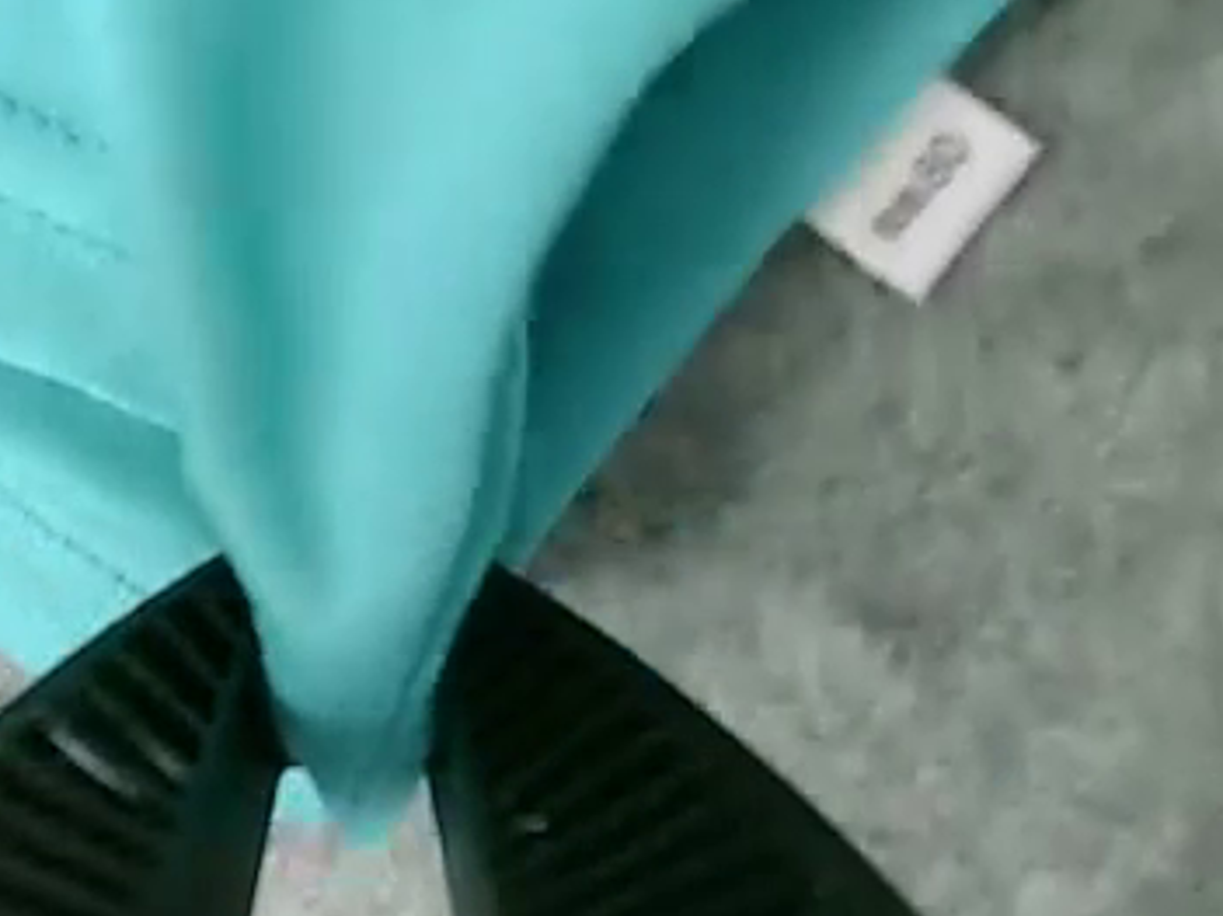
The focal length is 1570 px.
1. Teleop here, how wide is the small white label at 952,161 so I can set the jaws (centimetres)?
1.1 centimetres.
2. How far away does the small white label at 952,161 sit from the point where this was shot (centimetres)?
12.5 centimetres.
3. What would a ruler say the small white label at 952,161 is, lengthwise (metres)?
0.016 metres.
